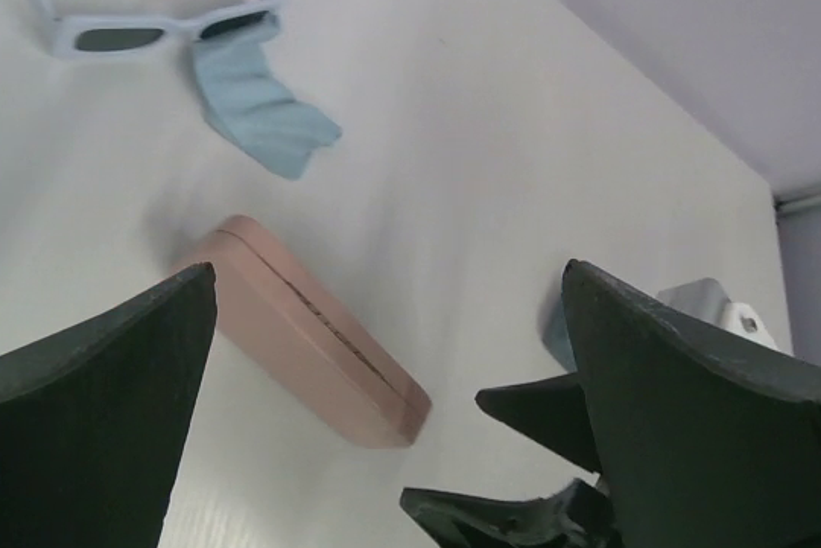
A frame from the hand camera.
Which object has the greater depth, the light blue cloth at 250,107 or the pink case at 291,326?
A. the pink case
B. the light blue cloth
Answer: B
